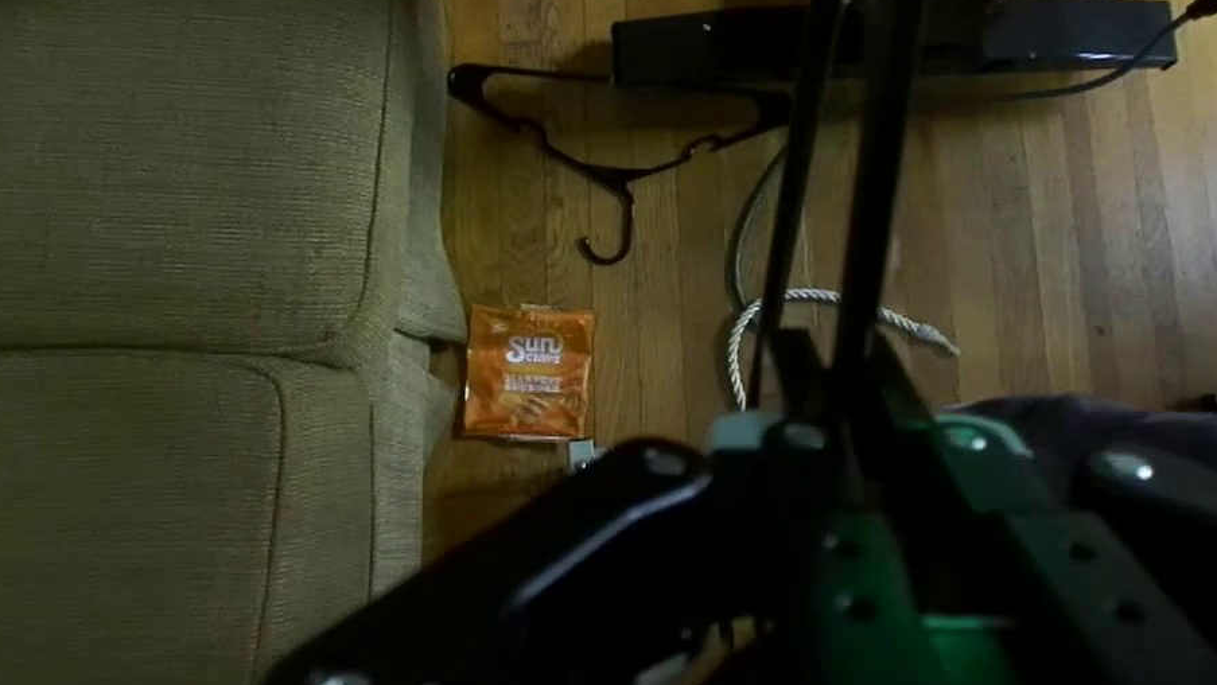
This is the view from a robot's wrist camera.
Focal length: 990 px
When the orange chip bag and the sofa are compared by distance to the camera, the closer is the sofa.
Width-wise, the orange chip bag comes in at 14.8 cm.
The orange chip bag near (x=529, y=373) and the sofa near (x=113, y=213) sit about 54.8 cm from each other.
